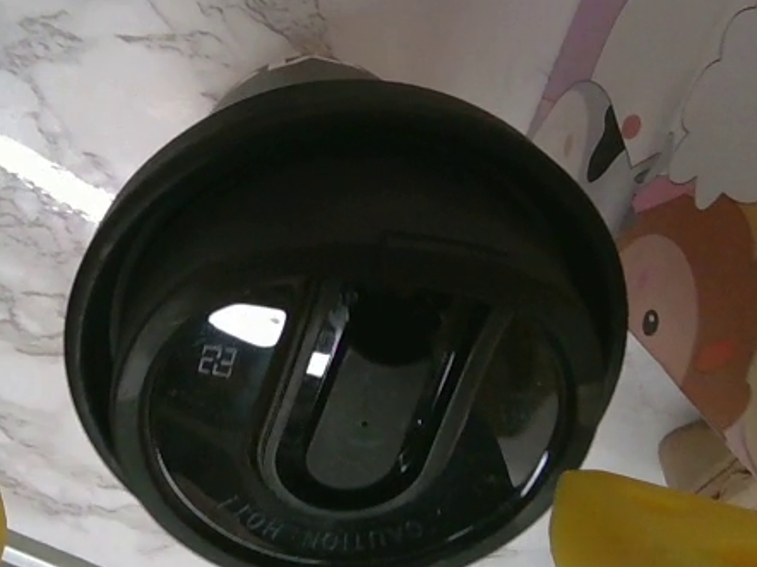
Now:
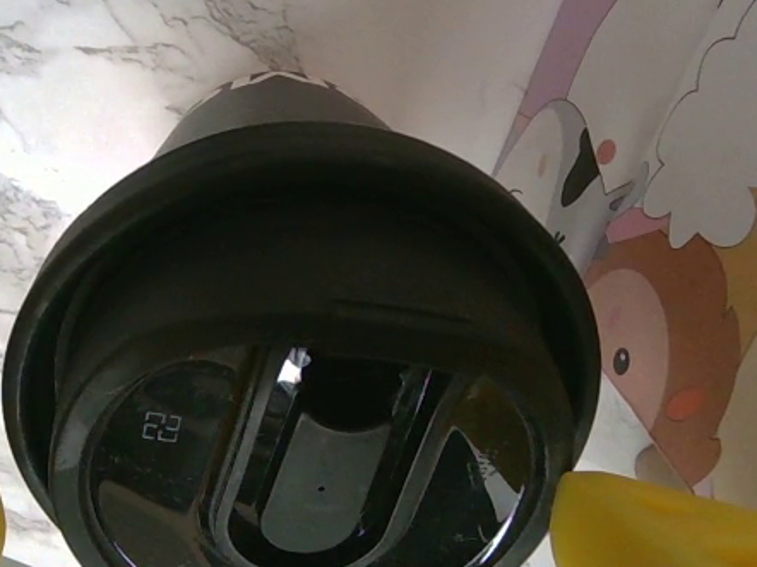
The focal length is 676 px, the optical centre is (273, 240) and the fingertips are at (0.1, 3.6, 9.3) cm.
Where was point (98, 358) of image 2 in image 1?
[163, 291]
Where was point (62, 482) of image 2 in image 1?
[123, 412]
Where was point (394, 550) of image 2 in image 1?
[431, 488]
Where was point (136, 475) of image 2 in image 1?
[190, 408]
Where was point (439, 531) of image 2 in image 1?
[473, 472]
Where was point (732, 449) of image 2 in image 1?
out of view
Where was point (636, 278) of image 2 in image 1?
[663, 242]
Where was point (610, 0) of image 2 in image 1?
out of view
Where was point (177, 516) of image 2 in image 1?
[227, 450]
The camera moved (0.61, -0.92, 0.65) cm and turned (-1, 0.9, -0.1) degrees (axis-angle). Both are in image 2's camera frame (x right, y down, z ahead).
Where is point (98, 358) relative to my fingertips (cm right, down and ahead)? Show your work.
In image 1: (163, 291)
Lens distortion: small
With the camera's turn undone = (163, 291) rotated by (1, -0.9, 0.1) degrees = (152, 279)
Parallax in y = 279 - 358 = -79 px
Pixels from centre = 279 - 240 = 39 px
Depth = (focal length × move down - pixels from centre × move ahead) / parallax = (676 × (-0.92) - 39 × 0.65) / (-79) = (-621.92 - 25.35) / (-79) = -647.27 / (-79) = 8.2 cm
Right of the camera = (x - centre x) × depth / focal length = (98 - 273) × 8.2 / 676 = -2.1 cm
Down from the camera = (y - centre y) × depth / focal length = (358 - 240) × 8.2 / 676 = 1.4 cm
Offset = (right, down, depth) - fingertips = (-2.1, 1.4, 8.2) - (0.1, 3.6, 9.3) = (-2.2, -2.2, -1.1) cm
If I closed now, would that point be between the fingertips? no
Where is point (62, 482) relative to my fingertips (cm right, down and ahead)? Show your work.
In image 1: (123, 412)
Lens distortion: small
With the camera's turn undone = (123, 412) rotated by (1, -0.9, 0.1) degrees = (112, 400)
Parallax in y = 400 - 482 = -82 px
Pixels from centre = 400 - 240 = 160 px
Depth = (focal length × move down - pixels from centre × move ahead) / parallax = (676 × (-0.92) - 160 × 0.65) / (-82) = (-621.92 - 104) / (-82) = -725.92 / (-82) = 8.9 cm
Right of the camera = (x - centre x) × depth / focal length = (62 - 273) × 8.9 / 676 = -2.8 cm
Down from the camera = (y - centre y) × depth / focal length = (482 - 240) × 8.9 / 676 = 3.2 cm
Offset = (right, down, depth) - fingertips = (-2.8, 3.2, 8.9) - (0.1, 3.6, 9.3) = (-2.9, -0.4, -0.4) cm
If I closed now, would that point be between the fingertips? maybe
